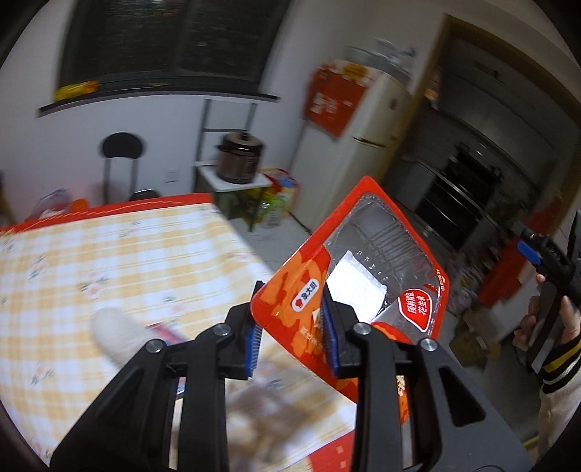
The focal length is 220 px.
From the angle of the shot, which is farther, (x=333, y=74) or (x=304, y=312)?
(x=333, y=74)

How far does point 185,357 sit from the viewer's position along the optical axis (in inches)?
2.44

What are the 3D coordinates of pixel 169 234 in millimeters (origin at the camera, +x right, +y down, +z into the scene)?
(-266, 3, 439)

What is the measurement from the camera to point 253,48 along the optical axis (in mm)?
1134

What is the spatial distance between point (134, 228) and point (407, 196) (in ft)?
10.819

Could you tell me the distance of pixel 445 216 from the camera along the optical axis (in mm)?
2591

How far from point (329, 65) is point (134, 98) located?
1287 mm

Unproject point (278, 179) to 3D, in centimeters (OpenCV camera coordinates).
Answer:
(-10.2, -43.1, 175.8)

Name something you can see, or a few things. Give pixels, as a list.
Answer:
- red snack packet [349,287]

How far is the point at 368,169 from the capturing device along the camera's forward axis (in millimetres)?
1617

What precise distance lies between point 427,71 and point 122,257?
2.070m

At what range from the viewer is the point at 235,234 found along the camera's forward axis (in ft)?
1.598

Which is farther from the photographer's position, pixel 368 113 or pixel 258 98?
pixel 258 98

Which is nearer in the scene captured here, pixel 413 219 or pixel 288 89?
pixel 288 89

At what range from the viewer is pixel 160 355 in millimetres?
57

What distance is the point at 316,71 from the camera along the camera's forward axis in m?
1.360

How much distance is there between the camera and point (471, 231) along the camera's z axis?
7.628ft

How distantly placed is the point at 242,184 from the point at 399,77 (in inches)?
52.68
